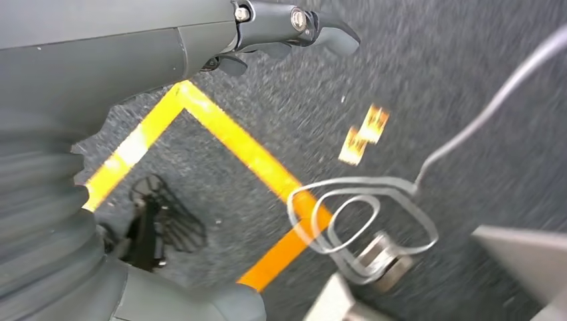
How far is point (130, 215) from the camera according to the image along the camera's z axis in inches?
39.76

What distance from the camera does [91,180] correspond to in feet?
3.247
